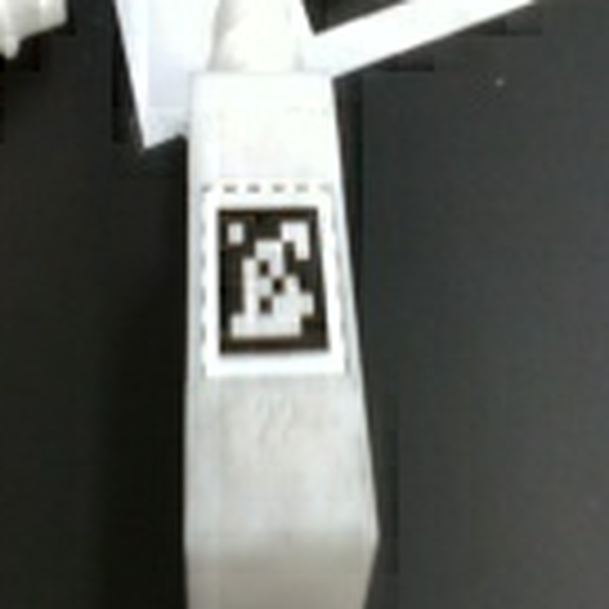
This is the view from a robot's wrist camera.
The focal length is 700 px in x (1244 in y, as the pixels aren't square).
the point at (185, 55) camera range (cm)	19.5
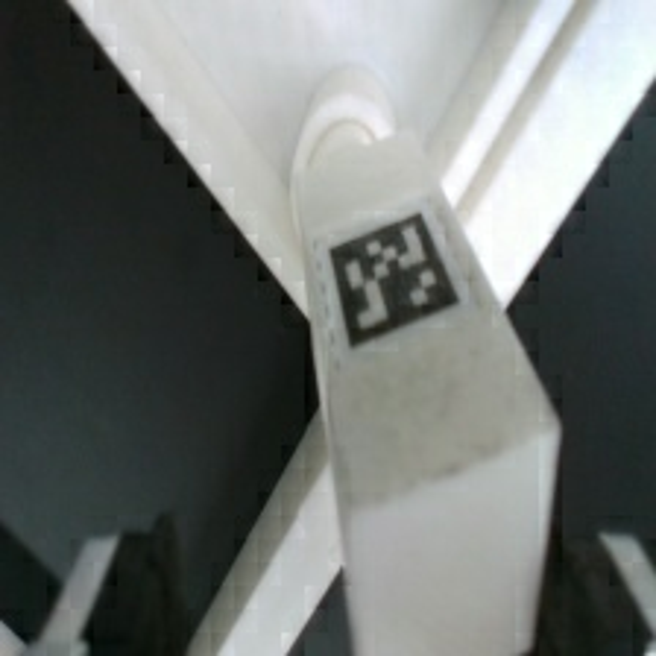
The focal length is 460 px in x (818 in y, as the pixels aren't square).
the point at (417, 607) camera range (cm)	7.0
